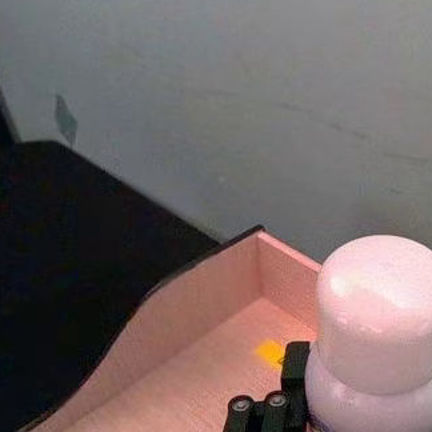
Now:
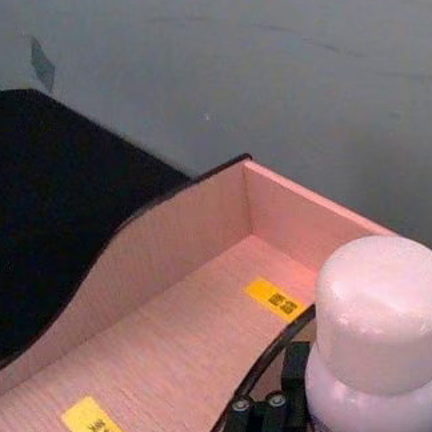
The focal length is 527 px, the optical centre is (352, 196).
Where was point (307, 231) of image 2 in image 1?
[314, 298]
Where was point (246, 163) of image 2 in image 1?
[259, 234]
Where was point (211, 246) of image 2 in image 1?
[226, 309]
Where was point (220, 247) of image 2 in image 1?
[234, 310]
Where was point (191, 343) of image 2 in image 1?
[207, 402]
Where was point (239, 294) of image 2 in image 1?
[251, 355]
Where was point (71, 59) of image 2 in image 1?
[94, 118]
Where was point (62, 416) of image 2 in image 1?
out of view
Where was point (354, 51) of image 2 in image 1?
[358, 132]
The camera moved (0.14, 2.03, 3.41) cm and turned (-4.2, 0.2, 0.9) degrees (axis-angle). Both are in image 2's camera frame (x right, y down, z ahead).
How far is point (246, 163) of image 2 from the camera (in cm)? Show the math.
Same point in image 1: (259, 234)
Lens distortion: small
With the camera's turn undone = (259, 234) rotated by (4.2, -0.2, -0.9) degrees = (258, 197)
Parallax in y = 197 - 163 = 34 px
Pixels from centre = 197 - 196 = 1 px
Depth = (focal length * move down - pixels from centre * move ahead) / parallax = (527 * 2.03 - 1 * 3.41) / 34 = (1069.81 - 3.41) / 34 = 1066.4 / 34 = 31.4 cm
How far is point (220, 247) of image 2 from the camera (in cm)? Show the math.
Same point in image 1: (234, 310)
Lens distortion: small
With the camera's turn undone = (234, 310) rotated by (4.2, -0.2, -0.9) degrees = (235, 272)
Parallax in y = 272 - 247 = 25 px
Pixels from centre = 272 - 196 = 76 px
Depth = (focal length * move down - pixels from centre * move ahead) / parallax = (527 * 2.03 - 76 * 3.41) / 25 = (1069.81 - 259.16) / 25 = 810.65 / 25 = 32.4 cm
